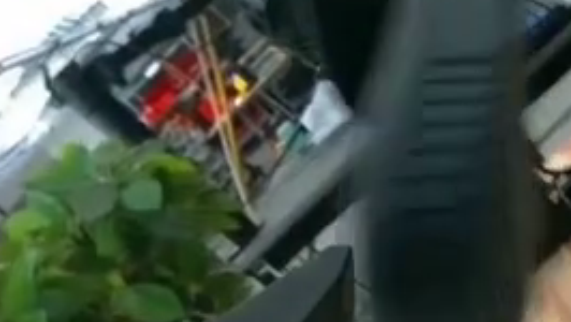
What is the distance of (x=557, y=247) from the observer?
0.705 meters

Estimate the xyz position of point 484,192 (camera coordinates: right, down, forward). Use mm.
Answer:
(24, 4, 83)

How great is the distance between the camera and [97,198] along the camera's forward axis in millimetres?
504

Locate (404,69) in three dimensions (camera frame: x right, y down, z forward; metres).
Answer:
(0.016, -0.012, 0.092)

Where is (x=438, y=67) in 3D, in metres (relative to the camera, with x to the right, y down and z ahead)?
(0.020, -0.012, 0.090)

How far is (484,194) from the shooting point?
3.25 inches

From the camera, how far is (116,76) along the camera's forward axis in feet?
3.791

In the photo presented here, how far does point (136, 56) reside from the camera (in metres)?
1.173

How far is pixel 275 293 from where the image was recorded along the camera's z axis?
0.290ft

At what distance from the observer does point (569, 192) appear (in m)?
0.715

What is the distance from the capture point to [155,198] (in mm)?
508

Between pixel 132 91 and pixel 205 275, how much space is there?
691 millimetres

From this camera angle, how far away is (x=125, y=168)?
1.730 ft

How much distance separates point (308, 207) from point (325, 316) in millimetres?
1028
